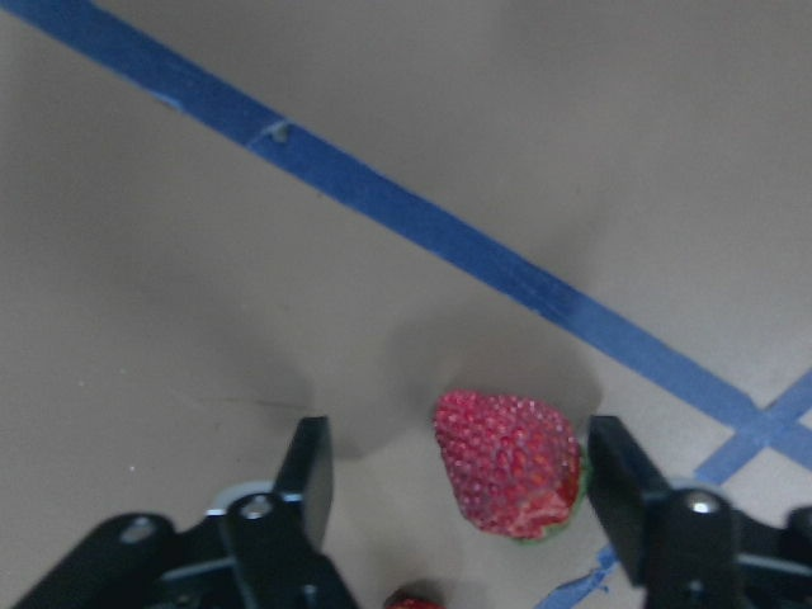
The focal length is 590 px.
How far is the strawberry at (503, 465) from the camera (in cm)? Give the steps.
True span ≈ 3.1 cm
Edge pixels: (442, 459), (580, 474)
Apparent span = √((580 − 442)² + (474 − 459)²) = 139 px
Distance from the camera = focal length × true span / apparent span = 590 × 3.1 / 139 = 13.2 cm
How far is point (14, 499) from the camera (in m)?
0.167
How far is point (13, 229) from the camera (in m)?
0.129
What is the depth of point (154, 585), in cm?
9.5
